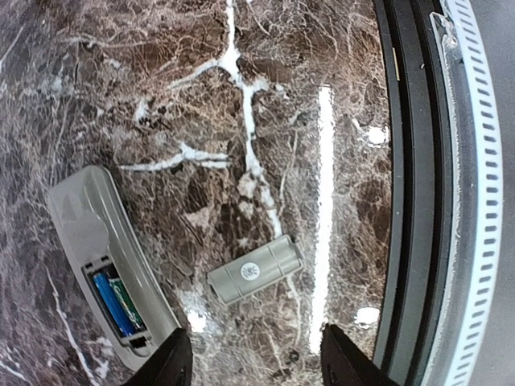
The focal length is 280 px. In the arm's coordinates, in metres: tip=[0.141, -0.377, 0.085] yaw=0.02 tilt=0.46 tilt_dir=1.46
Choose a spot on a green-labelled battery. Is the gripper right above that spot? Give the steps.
Green-labelled battery: at (115, 283)
Where the gripper would land: (249, 286)
Gap right in the image ≈ -0.078 m
Gap up in the image ≈ 0.007 m
Image right, in the arm's axes = (cos(yaw), sin(yaw)) = (cos(0.02), sin(0.02)) = (1.000, 0.020)
Image up, in the arm's axes = (-sin(yaw), cos(yaw)) = (-0.020, 1.000)
Move = gap right · image right + gap up · image up = -0.078 · (1.000, 0.020) + 0.007 · (-0.020, 1.000) = (-0.078, 0.005) m
Target = tip + move = (0.141, -0.377) + (-0.078, 0.005) = (0.063, -0.372) m
Length of the move = √((-0.078)² + 0.005²) = 0.078 m
Lined up (within 0.02 m)? 0.078 ≥ 0.02, so no
